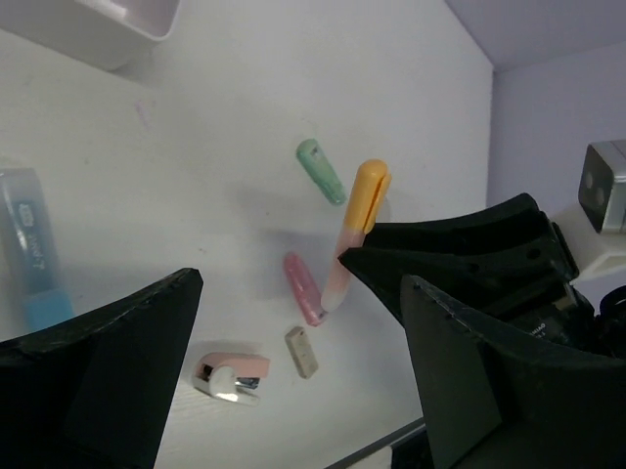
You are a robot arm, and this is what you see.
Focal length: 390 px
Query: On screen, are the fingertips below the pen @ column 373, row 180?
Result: Yes.
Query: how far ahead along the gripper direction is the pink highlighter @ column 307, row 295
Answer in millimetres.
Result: ~124 mm.
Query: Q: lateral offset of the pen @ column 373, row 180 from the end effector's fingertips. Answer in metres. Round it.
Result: 0.04 m to the right.
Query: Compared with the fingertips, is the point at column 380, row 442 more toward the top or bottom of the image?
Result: Bottom.
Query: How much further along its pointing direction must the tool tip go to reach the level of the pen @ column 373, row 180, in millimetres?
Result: ~92 mm.
